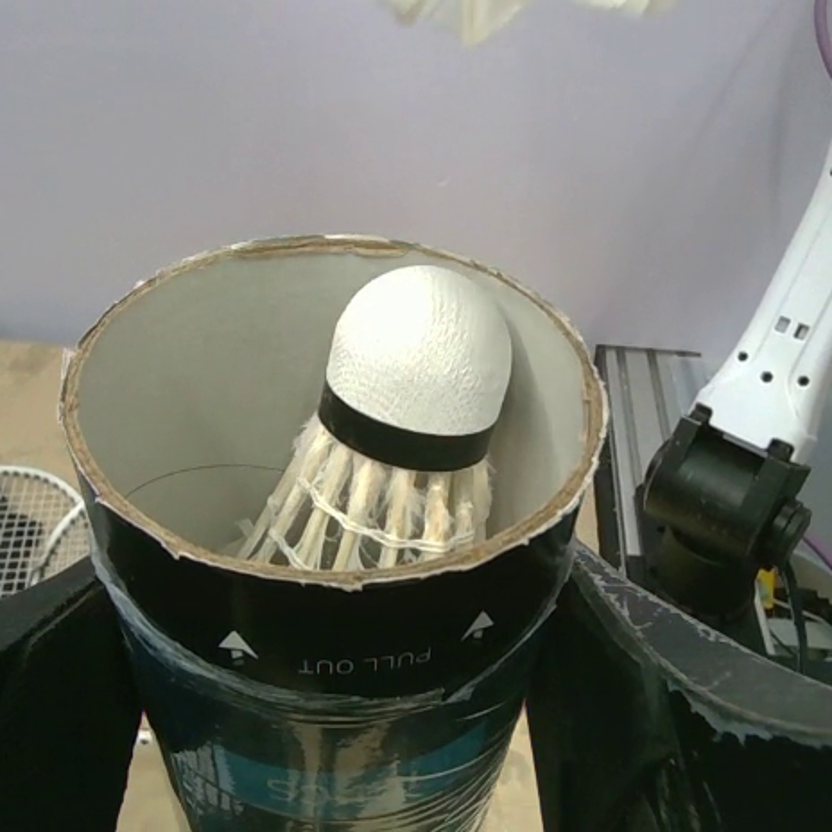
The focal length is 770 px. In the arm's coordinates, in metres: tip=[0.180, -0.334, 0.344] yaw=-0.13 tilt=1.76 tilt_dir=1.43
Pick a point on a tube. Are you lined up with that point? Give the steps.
Tube: pixel (318, 662)
Spot straight below the gripper: (358, 539)
Gap right in the picture ≈ 0.002 m
Gap up in the picture ≈ -0.053 m
Picture right, in the arm's axes = (cos(yaw), sin(yaw)) = (cos(-0.13), sin(-0.13)) = (0.992, -0.130)
Picture up, in the arm's axes = (-sin(yaw), cos(yaw)) = (0.130, 0.992)
Move = gap right × picture right + gap up × picture up = 0.002 × (0.992, -0.130) + (-0.053) × (0.130, 0.992) = (-0.005, -0.053) m
Goal = tip + move = (0.180, -0.334) + (-0.005, -0.053) = (0.175, -0.387) m
Length of the move = √((-0.005)² + (-0.053)²) = 0.053 m
Lined up (within 0.02 m)? 0.053 ≥ 0.02, so no
